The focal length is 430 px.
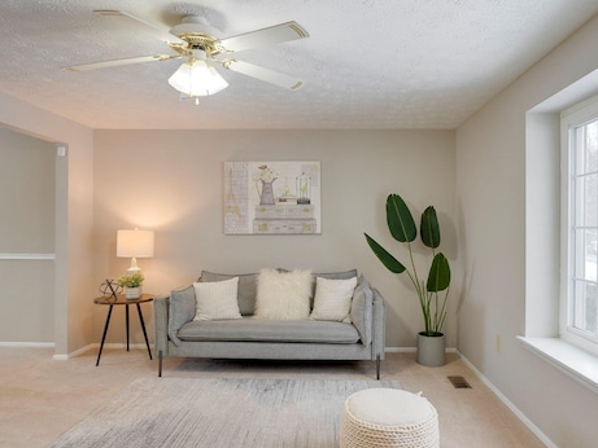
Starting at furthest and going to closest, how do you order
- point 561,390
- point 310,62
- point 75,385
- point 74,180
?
point 74,180, point 75,385, point 310,62, point 561,390

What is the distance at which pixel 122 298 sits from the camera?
4.05m

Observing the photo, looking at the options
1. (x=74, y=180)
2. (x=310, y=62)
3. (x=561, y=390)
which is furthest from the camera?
(x=74, y=180)

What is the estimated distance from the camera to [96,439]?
2523 mm

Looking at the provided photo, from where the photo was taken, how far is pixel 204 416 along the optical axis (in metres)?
2.85

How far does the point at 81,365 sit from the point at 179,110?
2508 mm

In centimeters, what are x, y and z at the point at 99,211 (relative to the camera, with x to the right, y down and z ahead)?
(-213, -13, 463)

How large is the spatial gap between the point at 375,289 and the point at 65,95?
3.20 m

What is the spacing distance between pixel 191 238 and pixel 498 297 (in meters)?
3.01

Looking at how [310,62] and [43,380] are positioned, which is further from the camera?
[43,380]

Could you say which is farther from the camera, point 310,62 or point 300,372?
point 300,372

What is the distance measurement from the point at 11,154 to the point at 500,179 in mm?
4839

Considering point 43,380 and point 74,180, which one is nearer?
point 43,380

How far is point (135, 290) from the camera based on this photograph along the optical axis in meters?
4.09

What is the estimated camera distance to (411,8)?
80.3 inches

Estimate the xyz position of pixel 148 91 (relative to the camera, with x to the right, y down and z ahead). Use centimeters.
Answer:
(-116, -102, 335)

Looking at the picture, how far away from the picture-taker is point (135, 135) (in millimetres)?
4622

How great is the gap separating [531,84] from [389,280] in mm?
2327

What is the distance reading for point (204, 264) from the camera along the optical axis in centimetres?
453

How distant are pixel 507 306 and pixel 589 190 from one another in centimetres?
101

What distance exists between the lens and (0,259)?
15.3ft

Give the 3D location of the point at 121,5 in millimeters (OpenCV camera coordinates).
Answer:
(-845, -1042, 2087)

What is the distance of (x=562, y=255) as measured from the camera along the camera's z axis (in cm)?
269
